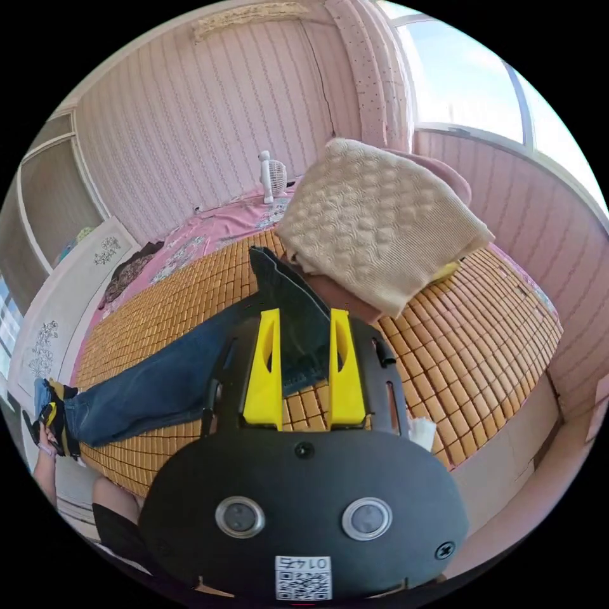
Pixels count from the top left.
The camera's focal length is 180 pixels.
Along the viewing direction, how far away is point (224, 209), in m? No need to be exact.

approx. 1.19m

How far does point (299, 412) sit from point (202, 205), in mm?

approx. 2034mm

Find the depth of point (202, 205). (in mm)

approx. 1457mm

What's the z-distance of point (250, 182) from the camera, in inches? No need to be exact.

approx. 57in

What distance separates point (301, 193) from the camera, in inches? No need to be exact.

approx. 11in

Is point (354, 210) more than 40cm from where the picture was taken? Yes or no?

no

